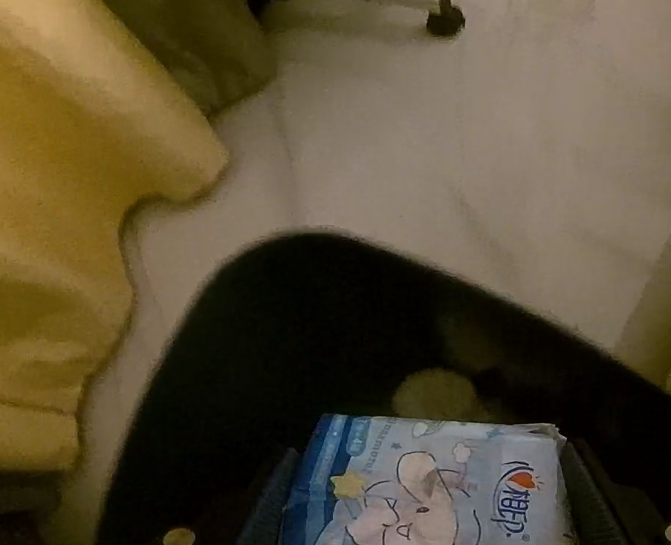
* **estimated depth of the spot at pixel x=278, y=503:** 95 mm
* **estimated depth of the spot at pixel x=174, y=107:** 446 mm
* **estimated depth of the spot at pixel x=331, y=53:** 594 mm
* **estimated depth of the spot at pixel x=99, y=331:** 502 mm
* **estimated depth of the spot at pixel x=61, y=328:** 463 mm
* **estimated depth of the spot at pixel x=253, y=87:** 598 mm
